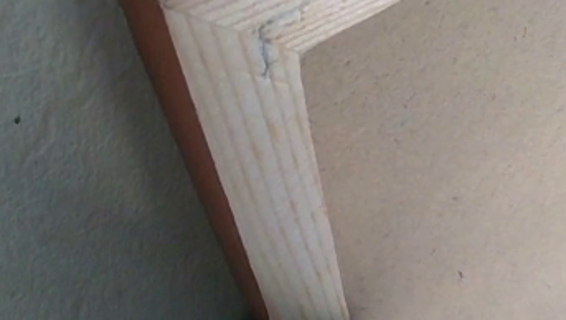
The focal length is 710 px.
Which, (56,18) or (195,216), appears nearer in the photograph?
(56,18)

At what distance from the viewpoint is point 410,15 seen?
104 mm

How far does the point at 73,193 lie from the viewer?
10.3cm

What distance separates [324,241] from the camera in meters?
0.112

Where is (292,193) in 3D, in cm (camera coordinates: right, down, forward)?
(0.2, 0.5, 10.1)

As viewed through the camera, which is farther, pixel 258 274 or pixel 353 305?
pixel 353 305

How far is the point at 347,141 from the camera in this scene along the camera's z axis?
115 millimetres

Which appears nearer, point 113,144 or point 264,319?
point 113,144

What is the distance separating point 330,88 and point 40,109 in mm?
40

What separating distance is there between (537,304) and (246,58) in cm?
16.0

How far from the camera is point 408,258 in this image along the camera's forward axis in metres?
0.147

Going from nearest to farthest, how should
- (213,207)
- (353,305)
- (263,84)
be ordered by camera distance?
1. (263,84)
2. (213,207)
3. (353,305)

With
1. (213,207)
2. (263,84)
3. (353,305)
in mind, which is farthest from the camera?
(353,305)

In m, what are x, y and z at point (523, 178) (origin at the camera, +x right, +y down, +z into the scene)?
(0.053, 0.004, 0.153)

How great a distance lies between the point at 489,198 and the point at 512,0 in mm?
51

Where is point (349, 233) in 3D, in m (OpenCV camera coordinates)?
(0.012, 0.014, 0.131)

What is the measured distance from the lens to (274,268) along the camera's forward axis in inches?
4.36

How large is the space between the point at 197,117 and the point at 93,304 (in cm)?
4.9

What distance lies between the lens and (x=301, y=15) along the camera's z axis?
0.266 feet

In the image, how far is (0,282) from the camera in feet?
0.347

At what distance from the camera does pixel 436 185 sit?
0.444 feet

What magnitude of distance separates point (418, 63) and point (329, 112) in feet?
0.054

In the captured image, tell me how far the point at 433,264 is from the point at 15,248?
0.088m
